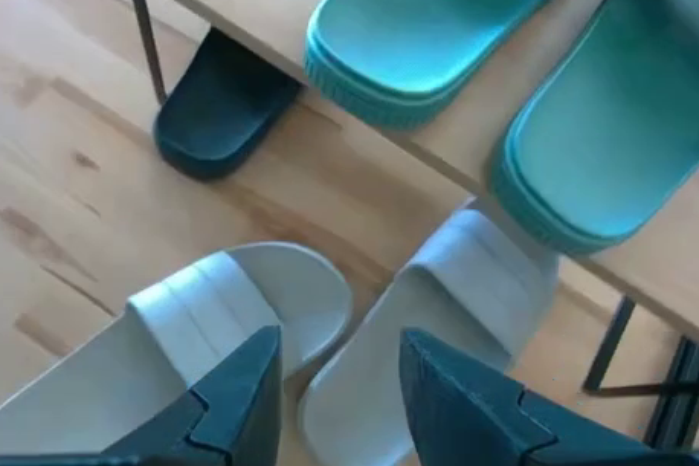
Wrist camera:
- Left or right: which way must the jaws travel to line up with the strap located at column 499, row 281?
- right
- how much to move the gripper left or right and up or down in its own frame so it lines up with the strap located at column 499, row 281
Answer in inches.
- right 4.7 inches / down 2.9 inches
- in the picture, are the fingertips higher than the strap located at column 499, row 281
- no
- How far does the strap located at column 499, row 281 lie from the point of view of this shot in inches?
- 13.3 inches
